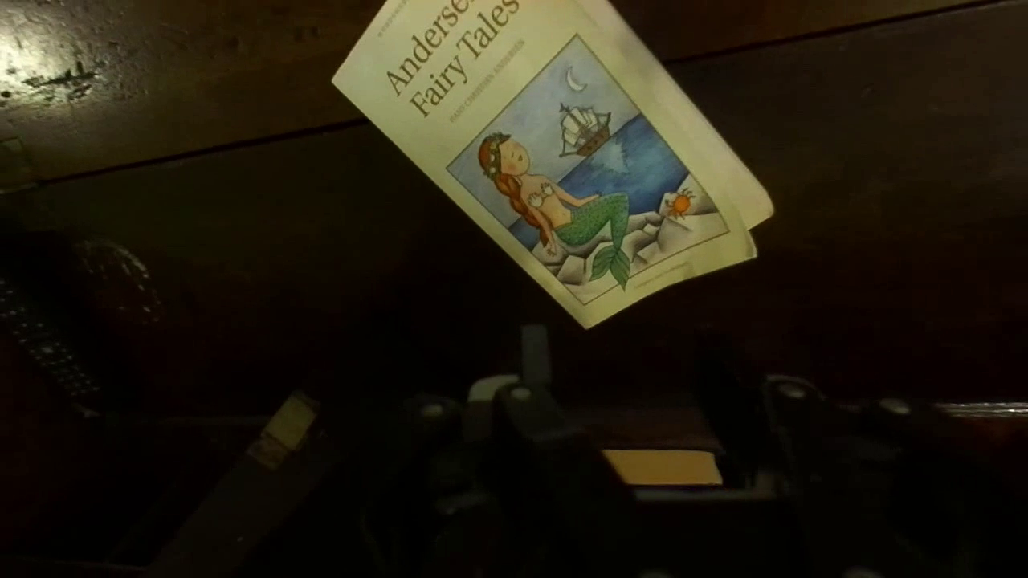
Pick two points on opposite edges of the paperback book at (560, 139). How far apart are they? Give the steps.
True size ~ 12.8 cm
Edge pixels: (477, 224), (647, 51)
Size in pixels = sqrt((647 - 477)**2 + (224 - 51)**2) = 243 px
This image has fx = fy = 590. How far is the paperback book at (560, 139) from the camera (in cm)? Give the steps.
Distance = focal length * true size / size in pixels = 590 * 12.8 / 243 = 31.1 cm
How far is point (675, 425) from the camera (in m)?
0.407
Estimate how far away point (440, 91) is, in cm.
30.2
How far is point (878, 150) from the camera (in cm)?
28.9
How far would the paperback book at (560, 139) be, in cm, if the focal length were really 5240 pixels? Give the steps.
Distance = focal length * true size / size in pixels = 5240 * 12.8 / 243 = 276.0 cm
